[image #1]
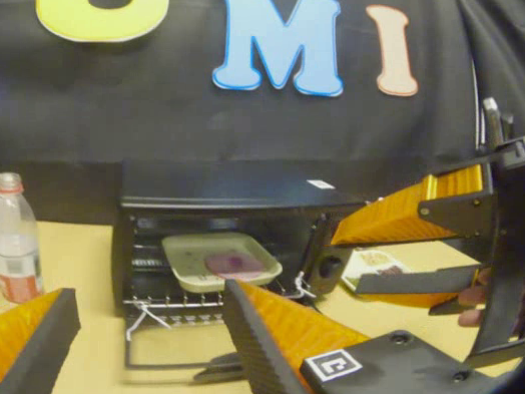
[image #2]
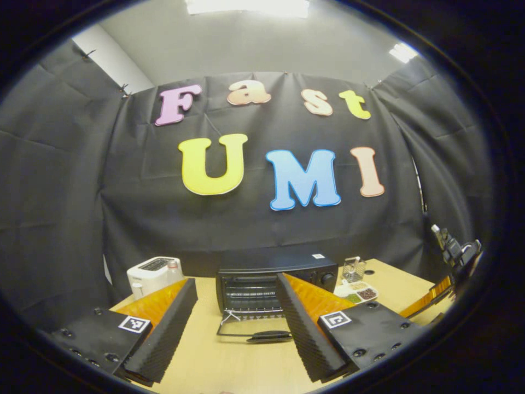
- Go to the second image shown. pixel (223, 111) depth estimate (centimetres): 90
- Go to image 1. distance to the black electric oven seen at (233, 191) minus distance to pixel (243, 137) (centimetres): -31
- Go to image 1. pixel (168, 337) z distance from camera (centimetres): 40
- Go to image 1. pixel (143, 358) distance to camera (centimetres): 35
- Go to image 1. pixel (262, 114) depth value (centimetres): 75
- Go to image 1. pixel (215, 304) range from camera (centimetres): 44
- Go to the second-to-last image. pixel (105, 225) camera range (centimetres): 67
